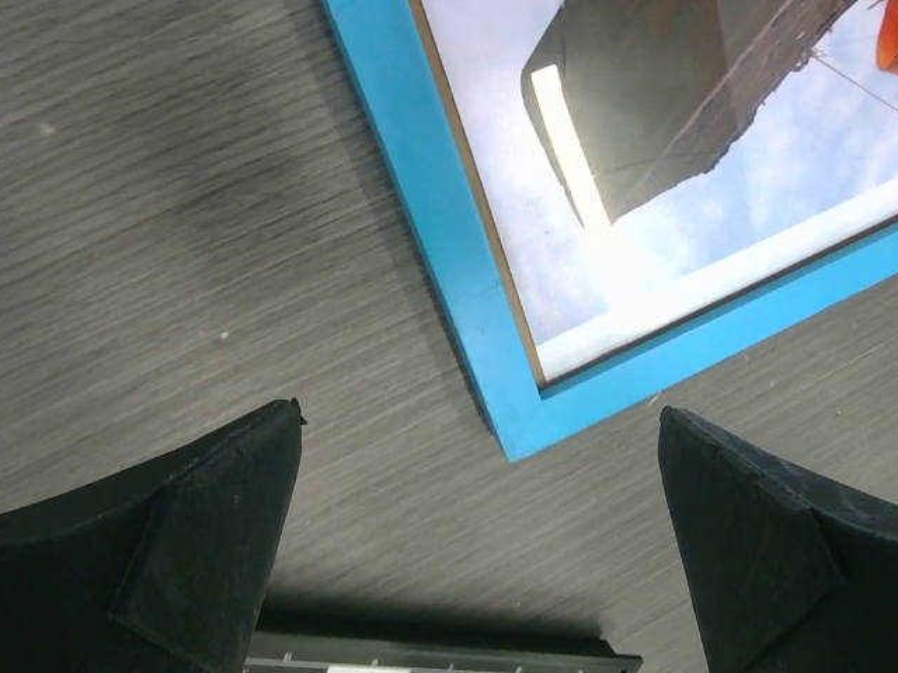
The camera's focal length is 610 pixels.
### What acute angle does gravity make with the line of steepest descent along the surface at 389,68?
85 deg.

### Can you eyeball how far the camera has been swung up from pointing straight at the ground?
28 deg.

